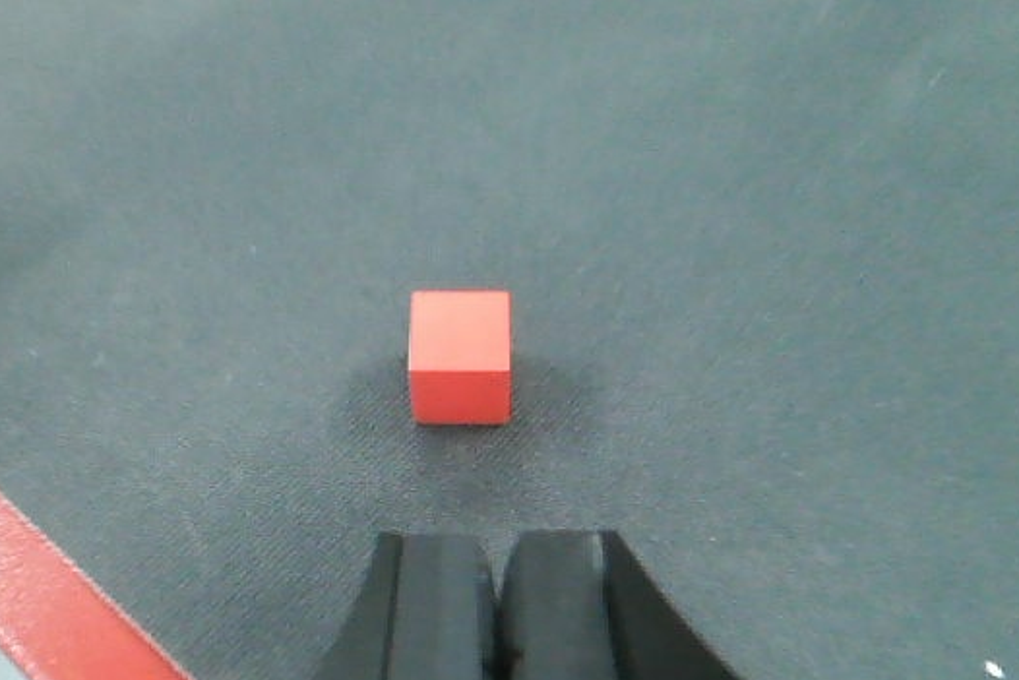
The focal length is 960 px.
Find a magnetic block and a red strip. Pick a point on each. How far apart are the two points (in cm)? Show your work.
Magnetic block: at (460, 353), depth ≈ 32.6 cm
Red strip: at (45, 603), depth ≈ 30.7 cm
Offset across the image ≈ 15.3 cm
Depth offset = 32.6 - 30.7 = 1.9 cm
Distance = sqrt(offset across the image^2 + depth offset^2) = sqrt(15.3^2 + 1.9^2) = 15.4 cm
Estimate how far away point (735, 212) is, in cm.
41.4
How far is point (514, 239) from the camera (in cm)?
40.4
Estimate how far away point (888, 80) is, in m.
0.470
